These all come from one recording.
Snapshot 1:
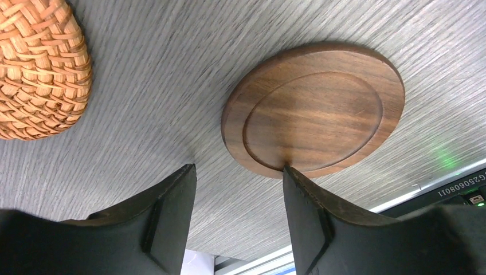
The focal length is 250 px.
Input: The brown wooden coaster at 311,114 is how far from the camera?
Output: Approximately 121 millimetres
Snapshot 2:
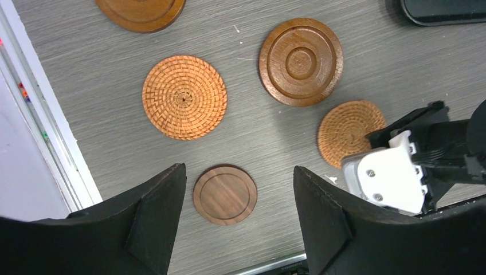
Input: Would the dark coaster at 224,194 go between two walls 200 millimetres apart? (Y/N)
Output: Y
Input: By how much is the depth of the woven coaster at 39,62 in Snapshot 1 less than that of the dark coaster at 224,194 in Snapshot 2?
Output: 255 millimetres
